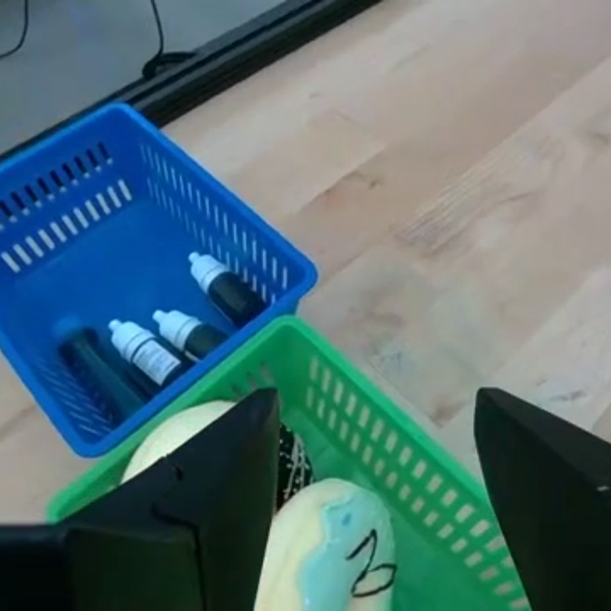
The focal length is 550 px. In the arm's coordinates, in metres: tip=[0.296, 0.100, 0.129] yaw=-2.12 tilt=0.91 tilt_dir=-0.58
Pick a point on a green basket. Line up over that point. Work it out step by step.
Green basket: pixel (409, 460)
Where the gripper would land: (352, 493)
Gap right in the picture: about 0.024 m
Gap up in the picture: about 0.019 m
Picture right, in the arm's axes = (cos(yaw), sin(yaw)) = (cos(-2.12), sin(-2.12)) = (-0.522, -0.853)
Picture up, in the arm's axes = (-sin(yaw), cos(yaw)) = (0.853, -0.522)
Move = gap right * picture right + gap up * picture up = 0.024 * (-0.522, -0.853) + 0.019 * (0.853, -0.522) = (0.004, -0.030) m
New position = tip + move = (0.296, 0.100) + (0.004, -0.030) = (0.300, 0.070) m
Length of the move = sqrt(0.004^2 + (-0.030)^2) = 0.030 m
Lined up before moving (within 0.02 m)? 0.030 >= 0.02, so no
